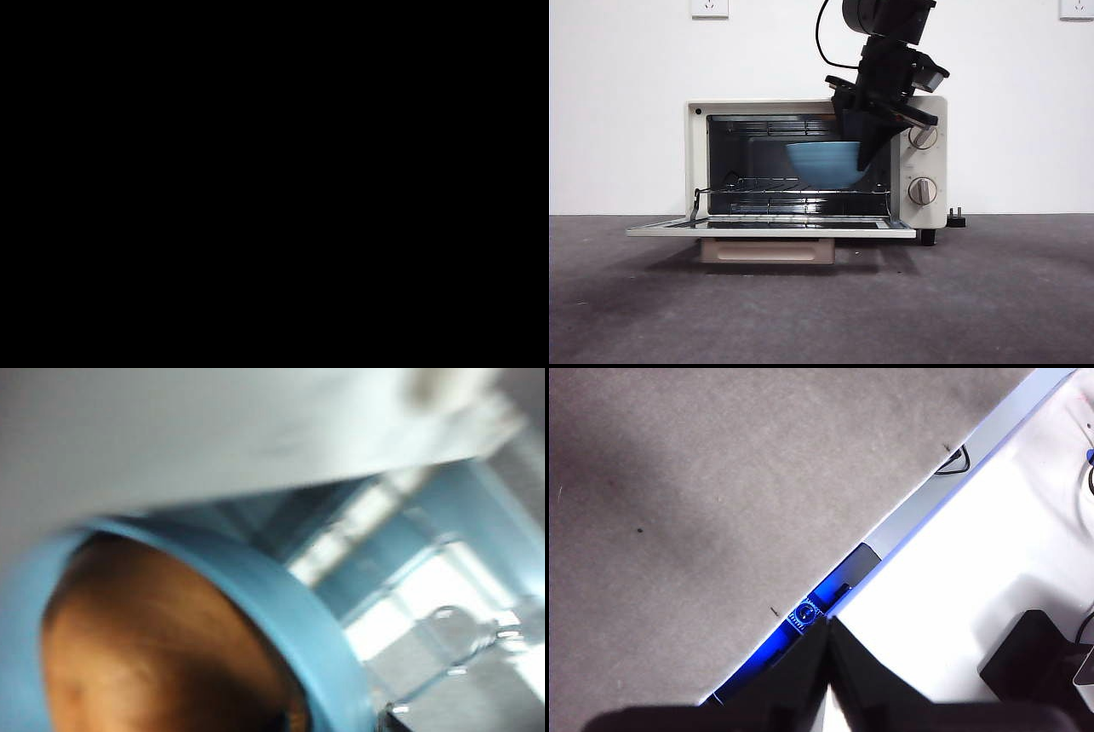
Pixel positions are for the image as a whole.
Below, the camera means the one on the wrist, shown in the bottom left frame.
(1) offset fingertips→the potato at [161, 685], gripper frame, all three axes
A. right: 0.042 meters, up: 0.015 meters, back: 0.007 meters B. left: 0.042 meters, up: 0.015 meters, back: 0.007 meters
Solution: B
